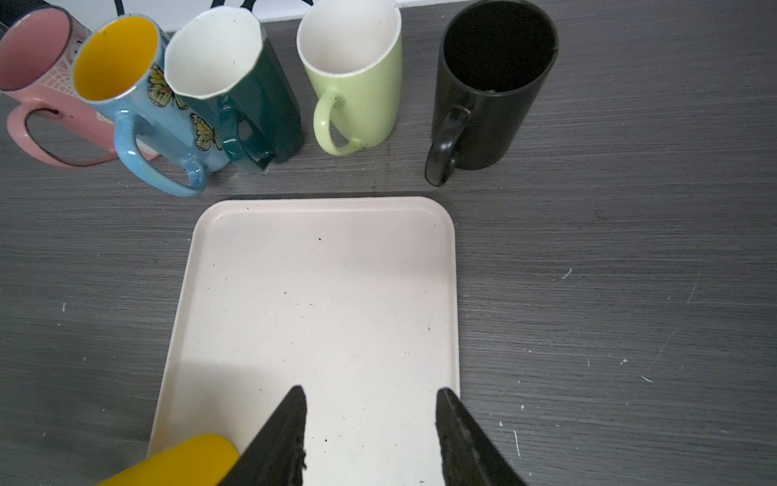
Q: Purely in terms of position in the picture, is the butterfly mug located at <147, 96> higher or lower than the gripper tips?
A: In the picture, the butterfly mug located at <147, 96> appears higher than the gripper tips.
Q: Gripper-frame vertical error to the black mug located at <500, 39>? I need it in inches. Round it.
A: It's 5in up in the gripper's frame.
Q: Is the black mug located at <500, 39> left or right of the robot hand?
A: Pretty sure it's right.
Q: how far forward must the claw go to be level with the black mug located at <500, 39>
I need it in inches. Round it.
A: Close to 8in.
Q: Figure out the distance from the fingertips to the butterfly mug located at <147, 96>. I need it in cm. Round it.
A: Around 27cm to the butterfly mug located at <147, 96>.
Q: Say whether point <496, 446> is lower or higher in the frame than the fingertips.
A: In the frame, point <496, 446> appears lower than the fingertips.
